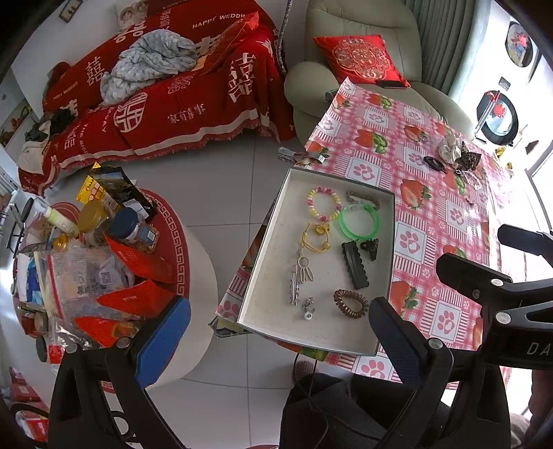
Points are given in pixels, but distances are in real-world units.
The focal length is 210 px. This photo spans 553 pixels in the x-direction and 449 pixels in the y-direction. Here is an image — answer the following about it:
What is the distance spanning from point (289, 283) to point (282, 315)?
5.3 cm

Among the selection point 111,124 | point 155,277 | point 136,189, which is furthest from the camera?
point 111,124

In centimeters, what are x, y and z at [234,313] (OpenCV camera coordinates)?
(-6.8, 11.9, 30.8)

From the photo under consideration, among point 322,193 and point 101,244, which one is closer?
point 322,193

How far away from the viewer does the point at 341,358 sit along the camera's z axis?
280 mm

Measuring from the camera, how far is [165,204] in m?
0.657

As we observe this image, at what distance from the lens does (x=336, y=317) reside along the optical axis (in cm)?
30.6

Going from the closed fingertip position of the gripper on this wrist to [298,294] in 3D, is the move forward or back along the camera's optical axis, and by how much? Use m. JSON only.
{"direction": "forward", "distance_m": 0.191}

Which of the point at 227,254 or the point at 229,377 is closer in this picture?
the point at 229,377

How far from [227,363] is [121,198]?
0.744m

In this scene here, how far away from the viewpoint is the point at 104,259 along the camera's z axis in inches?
17.20

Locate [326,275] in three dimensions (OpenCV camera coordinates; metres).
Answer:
(0.077, 0.064, 0.333)

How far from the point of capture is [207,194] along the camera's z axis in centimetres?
107.8

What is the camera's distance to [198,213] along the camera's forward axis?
40.91 inches

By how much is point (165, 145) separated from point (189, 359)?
1148 millimetres

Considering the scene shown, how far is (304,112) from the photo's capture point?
757 mm

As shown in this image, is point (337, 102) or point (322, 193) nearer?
point (322, 193)

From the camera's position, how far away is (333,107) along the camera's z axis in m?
0.503

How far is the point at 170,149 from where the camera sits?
110.6cm

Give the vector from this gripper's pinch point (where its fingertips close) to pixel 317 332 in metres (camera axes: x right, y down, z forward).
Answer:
(0.060, 0.113, 0.168)

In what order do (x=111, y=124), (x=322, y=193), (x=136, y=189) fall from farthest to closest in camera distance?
(x=111, y=124)
(x=136, y=189)
(x=322, y=193)

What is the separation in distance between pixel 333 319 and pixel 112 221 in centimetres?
61.7

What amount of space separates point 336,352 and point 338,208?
0.245 metres

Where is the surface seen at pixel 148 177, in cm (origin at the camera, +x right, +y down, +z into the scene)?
(-84.4, -38.3, 115.8)

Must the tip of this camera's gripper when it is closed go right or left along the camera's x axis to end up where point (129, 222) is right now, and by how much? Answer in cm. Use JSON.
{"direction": "left", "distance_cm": 40.3}

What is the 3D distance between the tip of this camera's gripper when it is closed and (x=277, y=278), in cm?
20.9

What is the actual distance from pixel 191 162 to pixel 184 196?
0.819 ft
